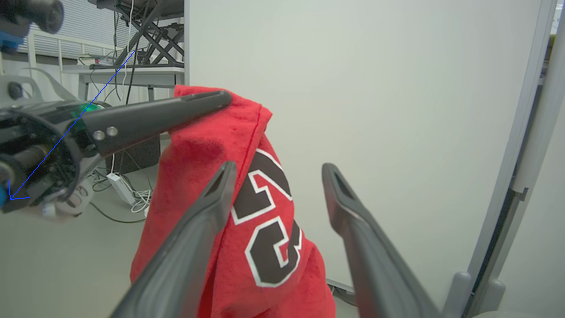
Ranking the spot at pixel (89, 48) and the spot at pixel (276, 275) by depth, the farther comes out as the spot at pixel (89, 48).
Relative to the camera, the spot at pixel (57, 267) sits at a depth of seventy-eight centimetres.
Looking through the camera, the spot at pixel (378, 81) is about fifty-six centimetres away.
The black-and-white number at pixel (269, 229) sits twelve centimetres from the camera.
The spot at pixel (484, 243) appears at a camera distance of fifty-four centimetres.
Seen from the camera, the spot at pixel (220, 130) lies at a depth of twelve centimetres.
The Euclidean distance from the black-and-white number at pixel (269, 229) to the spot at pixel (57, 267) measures one hundred fifteen centimetres.
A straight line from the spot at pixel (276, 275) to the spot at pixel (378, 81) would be fifty-nine centimetres long.
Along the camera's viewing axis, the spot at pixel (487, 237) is fifty-three centimetres out.
